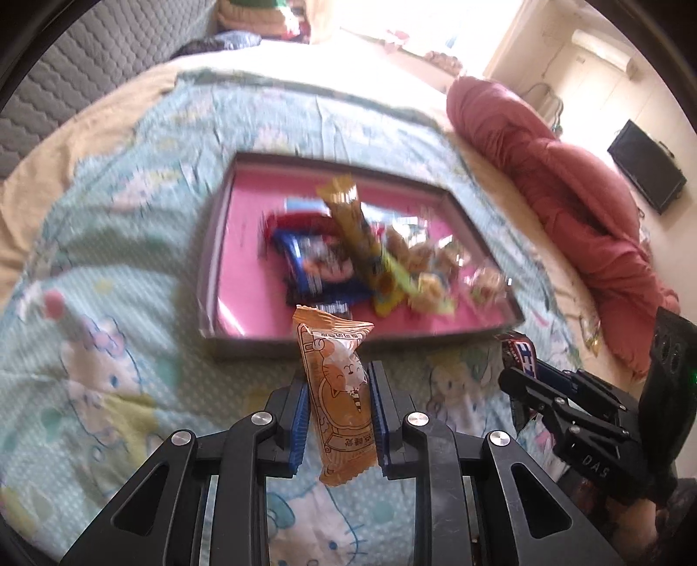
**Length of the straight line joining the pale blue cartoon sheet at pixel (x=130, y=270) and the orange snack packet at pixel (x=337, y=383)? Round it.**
0.20 m

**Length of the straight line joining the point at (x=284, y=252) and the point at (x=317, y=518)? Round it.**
0.19 m

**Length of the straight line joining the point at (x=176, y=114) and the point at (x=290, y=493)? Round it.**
0.52 m

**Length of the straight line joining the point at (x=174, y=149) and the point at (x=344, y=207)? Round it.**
0.26 m

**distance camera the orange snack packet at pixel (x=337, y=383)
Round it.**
0.10 m

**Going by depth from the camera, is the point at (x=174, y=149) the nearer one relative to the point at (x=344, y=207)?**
no

